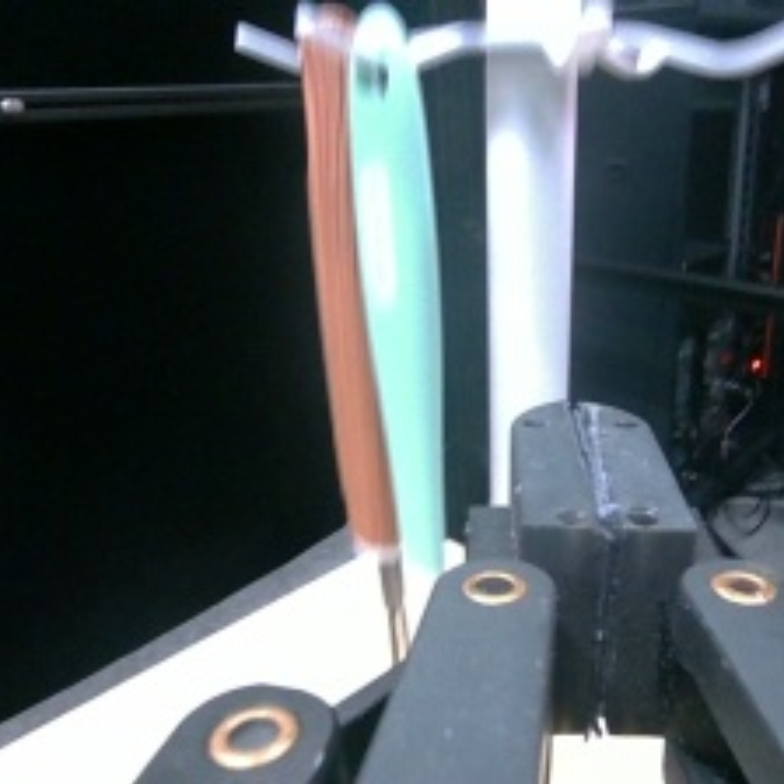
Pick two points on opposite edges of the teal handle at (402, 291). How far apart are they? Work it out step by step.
True span ~ 1.4 cm
Edges: (365, 295), (438, 289)
Apparent span = sqrt((438 - 365)**2 + (295 - 289)**2) = 73 px
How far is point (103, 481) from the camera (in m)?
1.220
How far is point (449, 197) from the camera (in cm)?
144.7
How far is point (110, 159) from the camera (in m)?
1.098
